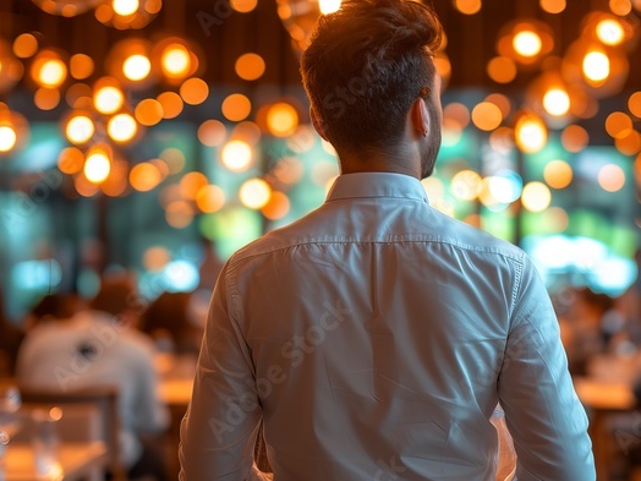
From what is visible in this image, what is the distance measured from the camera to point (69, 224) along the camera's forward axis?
16.4m

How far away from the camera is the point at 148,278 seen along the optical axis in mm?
16372

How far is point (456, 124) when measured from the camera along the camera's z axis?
41.1 feet

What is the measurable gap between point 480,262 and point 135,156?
48.9ft

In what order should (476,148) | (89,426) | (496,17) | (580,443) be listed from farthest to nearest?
(476,148)
(496,17)
(89,426)
(580,443)

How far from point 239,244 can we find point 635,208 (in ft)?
18.7

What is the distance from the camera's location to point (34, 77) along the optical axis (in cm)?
680

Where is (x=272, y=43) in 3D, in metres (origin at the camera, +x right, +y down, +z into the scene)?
(-0.57, -2.34, 13.81)

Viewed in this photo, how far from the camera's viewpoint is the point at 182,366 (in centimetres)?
738

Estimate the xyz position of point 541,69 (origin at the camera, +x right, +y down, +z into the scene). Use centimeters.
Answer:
(260, -202, 1352)

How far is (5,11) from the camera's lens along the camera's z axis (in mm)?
11552

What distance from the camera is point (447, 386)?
68.2 inches

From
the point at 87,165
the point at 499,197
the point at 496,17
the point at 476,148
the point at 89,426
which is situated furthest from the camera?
the point at 476,148

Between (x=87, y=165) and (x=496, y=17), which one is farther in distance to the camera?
(x=496, y=17)

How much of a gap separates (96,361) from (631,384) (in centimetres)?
292

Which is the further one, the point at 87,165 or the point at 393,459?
the point at 87,165

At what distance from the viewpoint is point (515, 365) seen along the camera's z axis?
172cm

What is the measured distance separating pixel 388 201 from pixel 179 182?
1514cm

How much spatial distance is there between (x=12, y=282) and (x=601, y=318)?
344 inches

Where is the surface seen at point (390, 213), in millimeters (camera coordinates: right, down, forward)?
(108, -41, 1767)

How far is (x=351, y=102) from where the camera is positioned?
69.3 inches

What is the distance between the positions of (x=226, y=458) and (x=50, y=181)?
14.7 meters

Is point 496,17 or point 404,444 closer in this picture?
point 404,444
